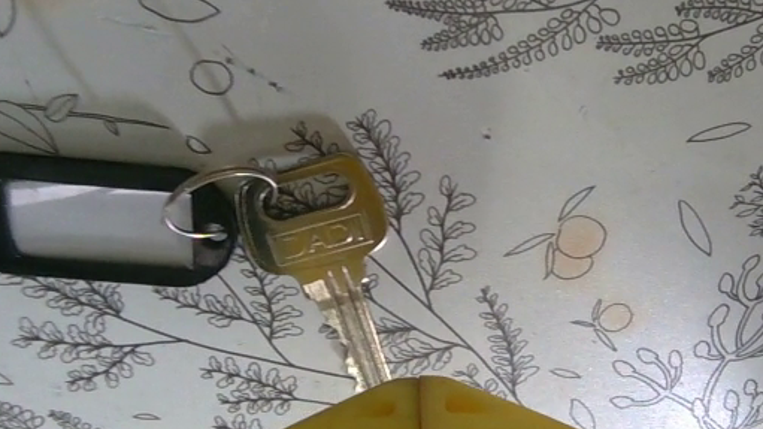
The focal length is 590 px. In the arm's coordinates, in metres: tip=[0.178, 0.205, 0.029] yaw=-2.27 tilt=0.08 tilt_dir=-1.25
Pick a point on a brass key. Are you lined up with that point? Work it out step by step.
Brass key: pixel (315, 229)
Going straight down, the gripper lands at: (413, 332)
Gap right in the image: about -0.016 m
Gap up in the image: about 0.023 m
Image right, in the arm's axes = (cos(yaw), sin(yaw)) = (cos(-2.27), sin(-2.27)) = (-0.644, -0.765)
Image up, in the arm's axes = (-sin(yaw), cos(yaw)) = (0.765, -0.644)
Move = gap right * image right + gap up * image up = -0.016 * (-0.644, -0.765) + 0.023 * (0.765, -0.644) = (0.028, -0.003) m
Goal = tip + move = (0.178, 0.205) + (0.028, -0.003) = (0.206, 0.202) m
Distance to move = sqrt(0.028^2 + (-0.003)^2) = 0.028 m
Lined up (within 0.02 m)? 0.028 >= 0.02, so no
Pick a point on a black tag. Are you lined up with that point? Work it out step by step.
Black tag: pixel (79, 218)
Going straight down, the gripper lands at: (413, 332)
Gap right in the image: about -0.056 m
Gap up in the image: about 0.026 m
Image right, in the arm's axes = (cos(yaw), sin(yaw)) = (cos(-2.27), sin(-2.27)) = (-0.644, -0.765)
Image up, in the arm's axes = (-sin(yaw), cos(yaw)) = (0.765, -0.644)
Move = gap right * image right + gap up * image up = -0.056 * (-0.644, -0.765) + 0.026 * (0.765, -0.644) = (0.056, 0.026) m
Goal = tip + move = (0.178, 0.205) + (0.056, 0.026) = (0.234, 0.231) m
Distance to move = sqrt(0.056^2 + 0.026^2) = 0.062 m
Lined up (within 0.02 m)? 0.062 >= 0.02, so no
